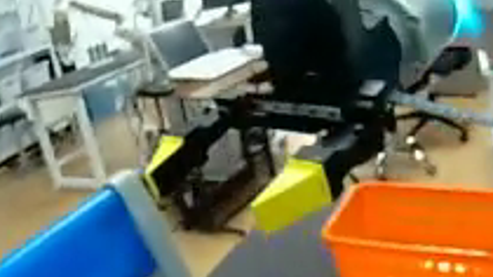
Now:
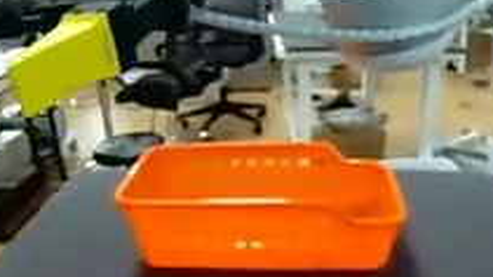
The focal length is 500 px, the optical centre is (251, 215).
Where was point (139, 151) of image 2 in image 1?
hidden
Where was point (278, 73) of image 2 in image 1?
[484, 82]
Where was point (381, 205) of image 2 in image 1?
out of view
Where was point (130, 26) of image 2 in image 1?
[339, 166]
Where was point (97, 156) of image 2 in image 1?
hidden
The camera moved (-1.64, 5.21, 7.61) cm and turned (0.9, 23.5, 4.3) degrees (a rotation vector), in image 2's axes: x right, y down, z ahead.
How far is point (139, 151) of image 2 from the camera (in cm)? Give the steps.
Match in image 1: hidden, so can't triangulate
Depth: about 198.6 cm
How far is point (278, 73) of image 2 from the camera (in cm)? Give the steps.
Match in image 1: (484, 82)
Lens distortion: too large to triangulate
Depth: about 397.9 cm
